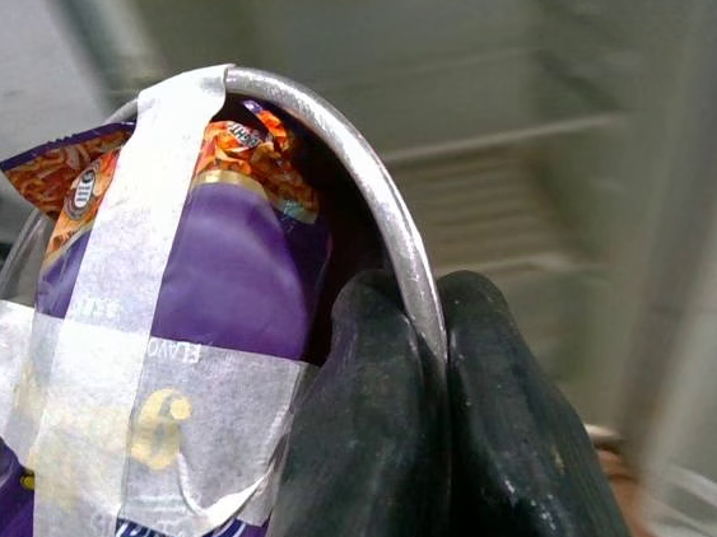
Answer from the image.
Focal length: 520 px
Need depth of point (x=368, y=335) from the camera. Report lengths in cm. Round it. Maybe 7 cm.
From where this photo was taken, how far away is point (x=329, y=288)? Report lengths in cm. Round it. That's 11 cm.
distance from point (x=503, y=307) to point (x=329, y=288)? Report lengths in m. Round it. About 0.04 m, straight-line.
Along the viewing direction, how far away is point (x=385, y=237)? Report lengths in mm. Its depth is about 85 mm.
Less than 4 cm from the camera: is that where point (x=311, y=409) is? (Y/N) N
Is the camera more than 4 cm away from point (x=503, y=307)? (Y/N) Y
